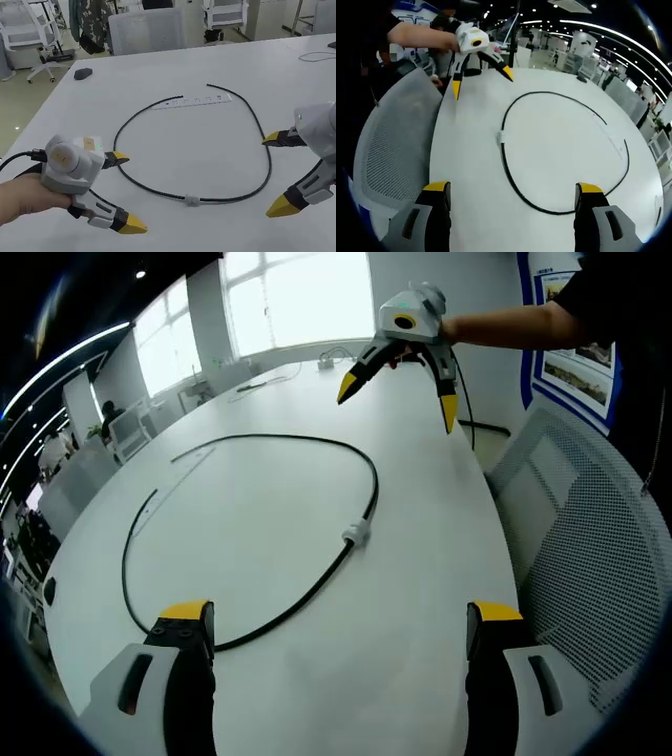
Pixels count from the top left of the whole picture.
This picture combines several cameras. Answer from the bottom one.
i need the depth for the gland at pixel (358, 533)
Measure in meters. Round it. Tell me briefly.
The depth is 0.23m.
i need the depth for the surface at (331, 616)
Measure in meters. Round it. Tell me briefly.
The depth is 0.18m.
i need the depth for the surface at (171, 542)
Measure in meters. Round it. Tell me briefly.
The depth is 0.26m.
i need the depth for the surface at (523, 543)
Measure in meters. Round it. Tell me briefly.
The depth is 0.20m.
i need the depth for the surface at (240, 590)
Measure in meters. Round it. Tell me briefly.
The depth is 0.21m.
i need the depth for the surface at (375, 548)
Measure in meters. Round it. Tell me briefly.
The depth is 0.23m.
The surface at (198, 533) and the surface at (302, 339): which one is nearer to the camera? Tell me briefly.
That's the surface at (198, 533).
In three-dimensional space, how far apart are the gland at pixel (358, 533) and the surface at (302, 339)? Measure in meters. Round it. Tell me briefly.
2.52m or so.
